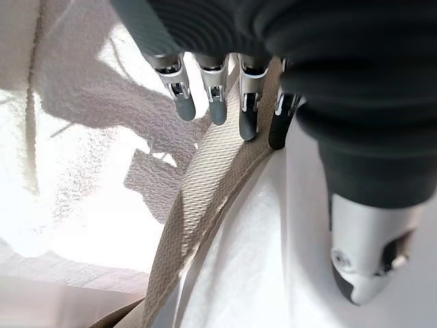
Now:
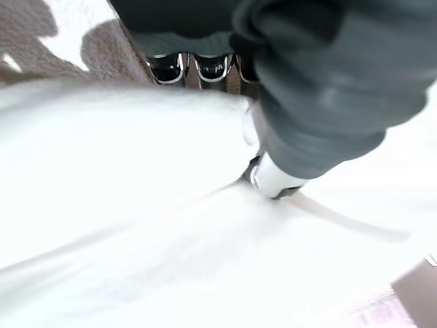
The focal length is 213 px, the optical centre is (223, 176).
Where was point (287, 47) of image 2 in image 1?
on the gripper
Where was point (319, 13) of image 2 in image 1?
on the gripper
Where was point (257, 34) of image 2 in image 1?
on the gripper
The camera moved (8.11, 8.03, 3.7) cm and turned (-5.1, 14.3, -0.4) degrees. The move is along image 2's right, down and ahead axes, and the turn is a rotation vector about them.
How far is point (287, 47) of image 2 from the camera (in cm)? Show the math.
Same point in image 1: it moves with the camera, so can't triangulate
Depth by eye ≈ 5.8 cm
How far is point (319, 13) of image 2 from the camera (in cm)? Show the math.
Same point in image 1: it moves with the camera, so can't triangulate
Depth by eye ≈ 4.9 cm
